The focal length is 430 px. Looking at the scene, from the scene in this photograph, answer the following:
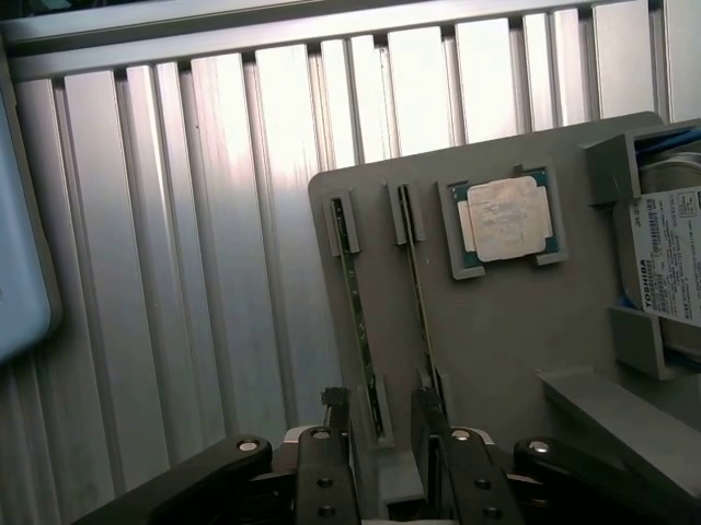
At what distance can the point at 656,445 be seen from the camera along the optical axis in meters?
0.166

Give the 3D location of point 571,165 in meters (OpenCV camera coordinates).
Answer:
(0.129, -0.059, 0.248)

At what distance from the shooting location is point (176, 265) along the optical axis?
0.269m

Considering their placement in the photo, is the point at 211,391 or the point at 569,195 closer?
the point at 569,195

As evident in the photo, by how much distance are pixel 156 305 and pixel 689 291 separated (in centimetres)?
28.6

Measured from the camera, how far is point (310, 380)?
0.269 metres

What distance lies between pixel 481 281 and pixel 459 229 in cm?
3.5

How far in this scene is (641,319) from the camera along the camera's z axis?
0.224 metres

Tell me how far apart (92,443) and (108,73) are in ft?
0.773

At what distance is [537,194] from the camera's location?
0.778 feet

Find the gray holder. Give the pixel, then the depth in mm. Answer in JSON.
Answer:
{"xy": [492, 327], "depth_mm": 255}

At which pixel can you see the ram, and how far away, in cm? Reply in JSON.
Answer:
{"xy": [359, 318], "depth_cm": 25.0}

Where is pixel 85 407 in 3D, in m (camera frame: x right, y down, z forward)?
(-0.170, 0.091, 0.276)

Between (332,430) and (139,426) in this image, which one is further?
(139,426)

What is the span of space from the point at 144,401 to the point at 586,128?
31.8 centimetres

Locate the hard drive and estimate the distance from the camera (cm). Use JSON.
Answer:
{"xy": [668, 257], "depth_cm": 20.2}

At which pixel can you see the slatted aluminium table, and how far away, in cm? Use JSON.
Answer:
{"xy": [197, 219], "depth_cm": 26.7}

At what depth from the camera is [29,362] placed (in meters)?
0.276

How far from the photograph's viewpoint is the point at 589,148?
0.791 ft

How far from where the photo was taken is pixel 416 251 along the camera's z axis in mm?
254

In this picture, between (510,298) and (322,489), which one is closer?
(322,489)

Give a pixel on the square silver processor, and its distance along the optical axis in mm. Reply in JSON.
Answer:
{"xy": [505, 219], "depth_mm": 238}
